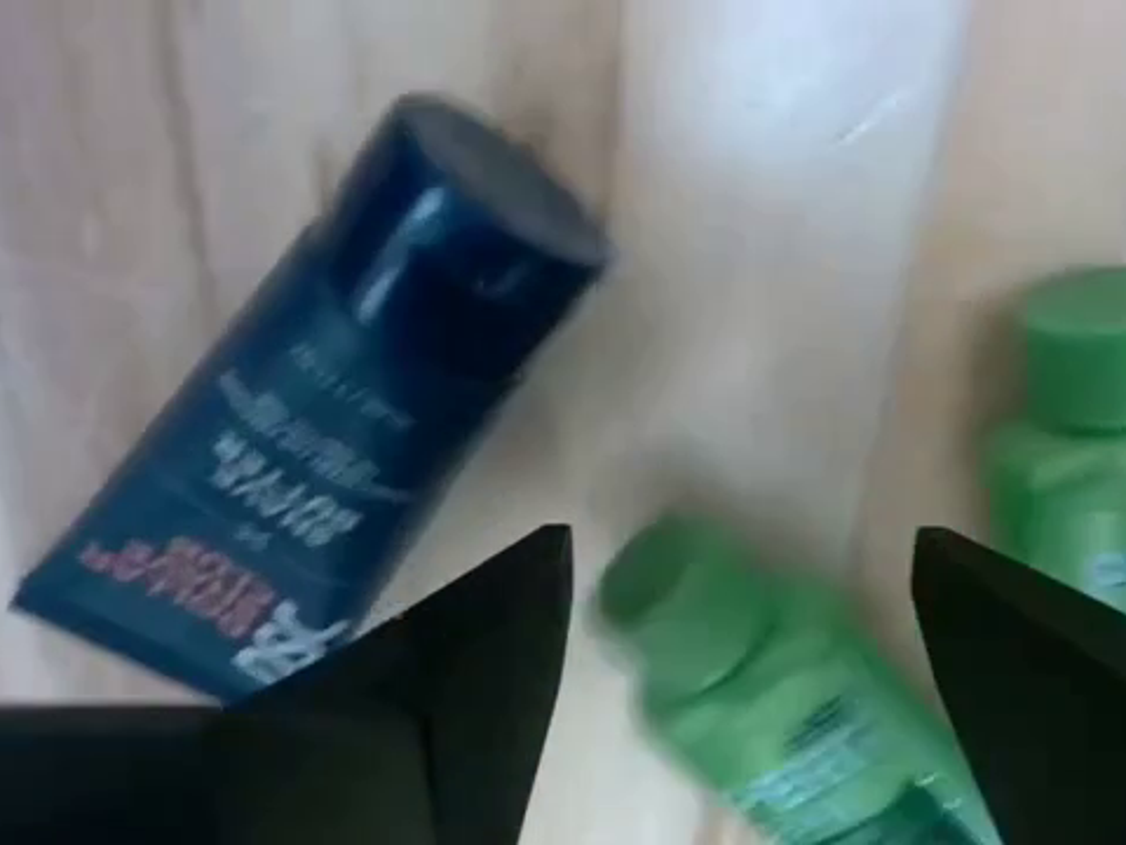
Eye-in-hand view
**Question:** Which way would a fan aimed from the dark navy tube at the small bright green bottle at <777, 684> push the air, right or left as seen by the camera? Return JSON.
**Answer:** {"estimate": "right"}

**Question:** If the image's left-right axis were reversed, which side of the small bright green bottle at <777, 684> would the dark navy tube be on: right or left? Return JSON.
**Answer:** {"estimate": "right"}

